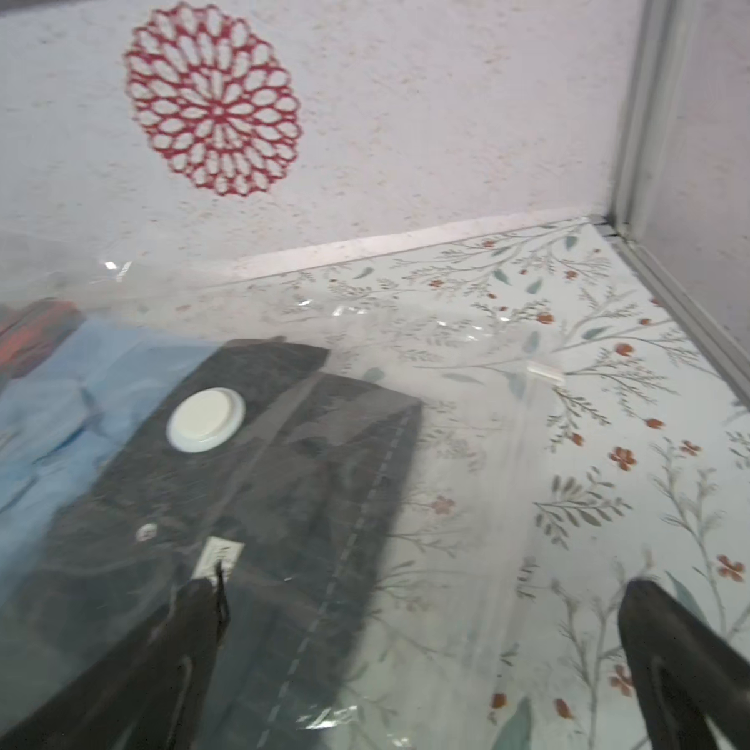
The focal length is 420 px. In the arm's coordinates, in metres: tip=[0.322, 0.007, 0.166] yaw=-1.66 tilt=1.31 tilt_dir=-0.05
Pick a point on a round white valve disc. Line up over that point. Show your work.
Round white valve disc: at (205, 419)
Where the gripper would land: (473, 744)
Error right in the image ≈ -0.185 m
Error up in the image ≈ 0.176 m
Image right, in the arm's axes = (cos(yaw), sin(yaw)) = (cos(-1.66), sin(-1.66)) = (-0.089, -0.996)
Image up, in the arm's axes = (-sin(yaw), cos(yaw)) = (0.996, -0.089)
Move = error right * image right + error up * image up = -0.185 * (-0.089, -0.996) + 0.176 * (0.996, -0.089) = (0.192, 0.169) m
Goal = tip + move = (0.322, 0.007) + (0.192, 0.169) = (0.514, 0.176) m
Length of the move = sqrt(0.192^2 + 0.169^2) = 0.256 m
Lined up before the move (within 0.02 m)? 0.256 >= 0.02, so no
